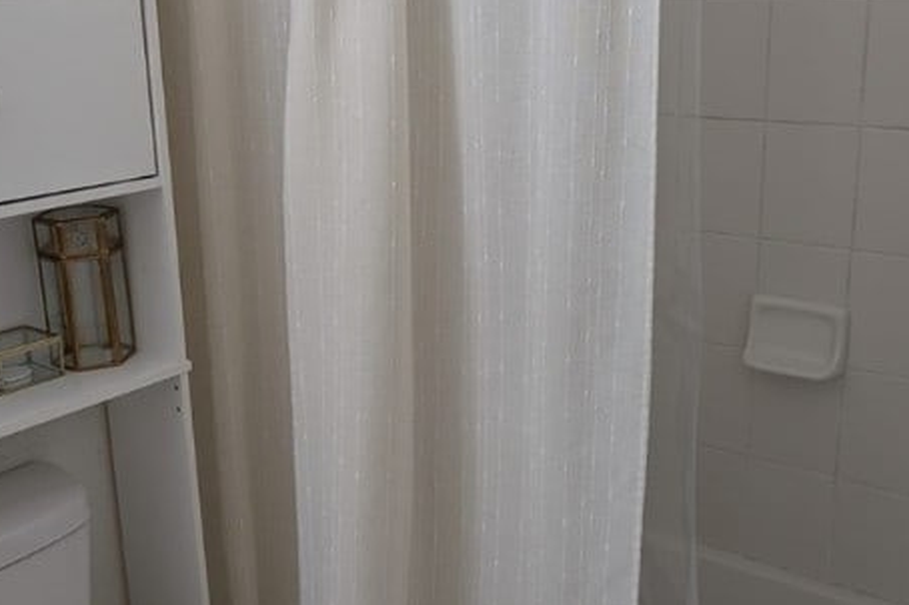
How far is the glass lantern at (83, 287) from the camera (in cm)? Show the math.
Edge pixels: (74, 206), (97, 369)
Real size ≈ 23.6 cm
Size in pixels = √((97 − 74)² + (369 − 206)²) = 165 px
Focal length ≈ 1100 px
Distance = focal length × real size ÷ size in pixels = 1100 × 23.6 ÷ 165 = 157.3 cm
